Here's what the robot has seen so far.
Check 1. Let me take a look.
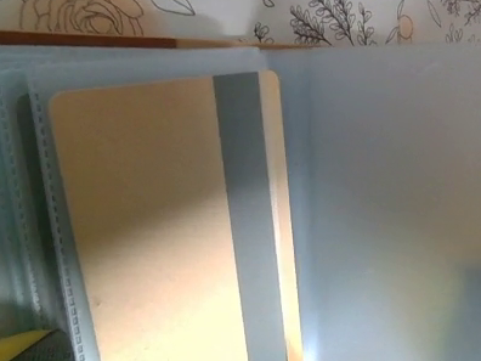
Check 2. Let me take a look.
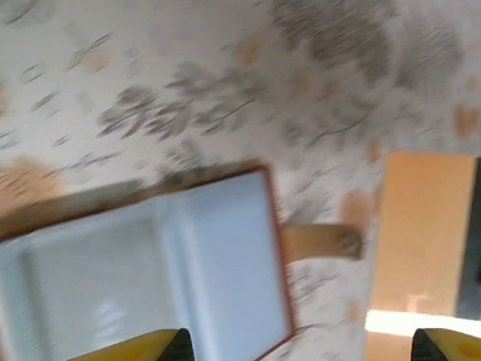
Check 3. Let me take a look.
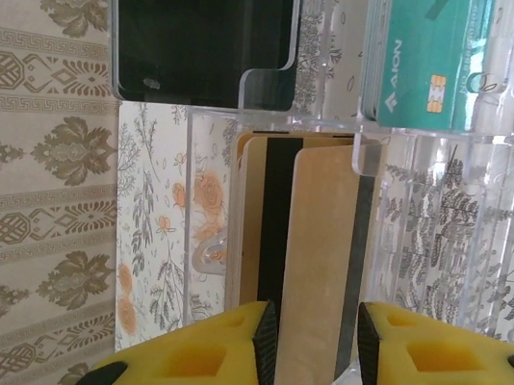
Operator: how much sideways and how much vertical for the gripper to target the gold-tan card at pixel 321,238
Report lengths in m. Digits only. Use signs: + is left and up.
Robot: [-0.002, 0.007]
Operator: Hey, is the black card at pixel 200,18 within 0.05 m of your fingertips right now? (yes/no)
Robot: no
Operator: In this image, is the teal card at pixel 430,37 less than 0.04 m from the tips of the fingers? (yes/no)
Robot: no
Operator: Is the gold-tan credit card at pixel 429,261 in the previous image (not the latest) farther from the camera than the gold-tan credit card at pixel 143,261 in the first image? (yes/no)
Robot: yes
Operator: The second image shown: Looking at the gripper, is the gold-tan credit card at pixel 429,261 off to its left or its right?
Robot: right
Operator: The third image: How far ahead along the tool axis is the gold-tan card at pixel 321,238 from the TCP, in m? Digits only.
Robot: 0.025
